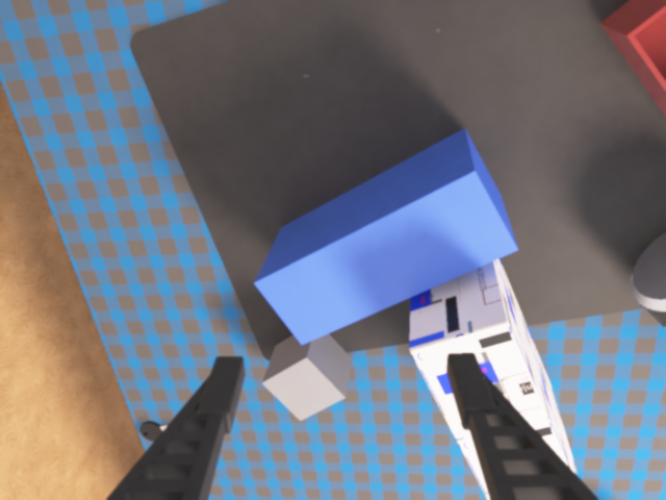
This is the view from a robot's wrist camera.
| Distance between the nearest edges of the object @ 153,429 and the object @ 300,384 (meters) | 0.127 |
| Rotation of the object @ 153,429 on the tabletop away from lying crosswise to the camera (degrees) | 40 |
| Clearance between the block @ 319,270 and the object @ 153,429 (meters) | 0.196 |
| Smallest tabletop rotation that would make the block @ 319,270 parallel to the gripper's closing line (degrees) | 31 |
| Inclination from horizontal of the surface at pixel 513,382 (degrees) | 0 |
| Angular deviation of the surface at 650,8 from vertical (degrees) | 0 |
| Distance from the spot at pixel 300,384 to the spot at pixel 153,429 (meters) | 0.177 |
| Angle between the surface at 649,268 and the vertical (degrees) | 0 |
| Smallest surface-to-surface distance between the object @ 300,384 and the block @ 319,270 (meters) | 0.033 |
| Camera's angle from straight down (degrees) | 30 |
